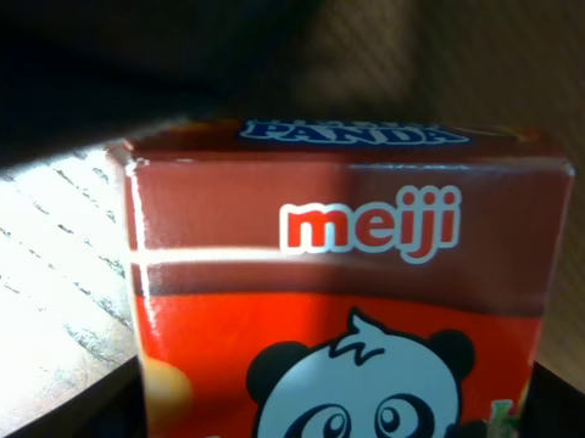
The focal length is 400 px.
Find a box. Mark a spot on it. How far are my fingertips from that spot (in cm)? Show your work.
Where the fingertips would meet: pixel (320, 362), depth ≈ 9.5 cm
Box: pixel (345, 242), depth ≈ 5.7 cm
Ahead = object depth - fingertip depth = 5.7 - 9.5 = -3.8 cm
Right of the fingertips ≈ 0.4 cm
Down from the fingertips ≈ -3.1 cm
Straight-line distance = √(ahead² + right² + down²) = √((-3.8)² + 0.4² + (-3.1)²) = 4.9 cm
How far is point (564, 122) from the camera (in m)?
0.100
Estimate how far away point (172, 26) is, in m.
0.079
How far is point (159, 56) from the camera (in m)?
0.080
